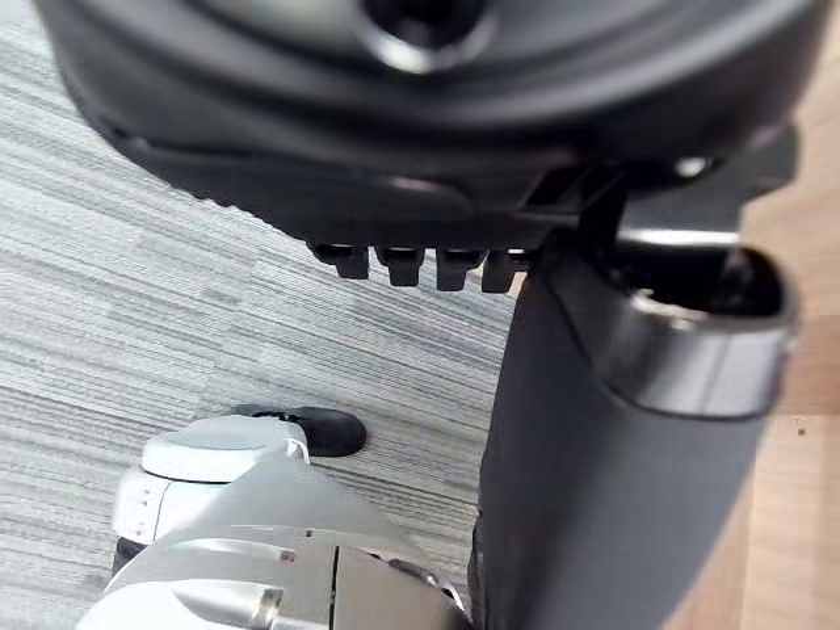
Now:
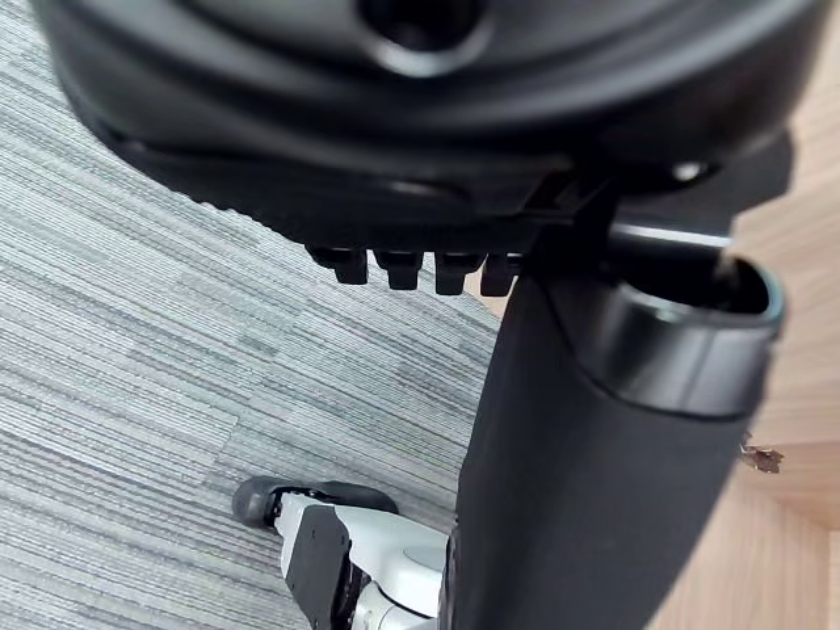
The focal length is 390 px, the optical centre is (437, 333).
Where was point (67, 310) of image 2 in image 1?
[46, 282]
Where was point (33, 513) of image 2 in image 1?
[55, 453]
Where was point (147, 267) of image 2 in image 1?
[108, 234]
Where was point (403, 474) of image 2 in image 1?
[367, 397]
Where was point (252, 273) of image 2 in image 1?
[204, 229]
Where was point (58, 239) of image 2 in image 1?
[21, 217]
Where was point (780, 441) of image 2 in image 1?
hidden
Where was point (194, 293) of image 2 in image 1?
[155, 254]
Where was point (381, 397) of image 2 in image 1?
[341, 332]
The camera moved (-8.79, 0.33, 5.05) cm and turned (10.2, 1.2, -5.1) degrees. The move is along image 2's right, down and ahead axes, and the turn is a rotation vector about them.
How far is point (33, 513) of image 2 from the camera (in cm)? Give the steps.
Same point in image 1: (55, 453)
Lens distortion: too large to triangulate
Estimated depth ≈ 38.8 cm
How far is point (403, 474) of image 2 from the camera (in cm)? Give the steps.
Same point in image 1: (367, 397)
Lens distortion: small
Corrected for the turn = (367, 397) rotated by (-10.2, -1.2, 5.1) degrees = (346, 464)
Shift in x = 346 − 403 = -57 px
Pixels from centre = 346 − 437 = -91 px
Depth = (focal length × move right − pixels from centre × move ahead) / shift = (390 × (-8.79) − (-91) × 5.05) / (-57) = (-3428.1 − (-459.55)) / (-57) = -2968.55 / (-57) = 52.1 cm
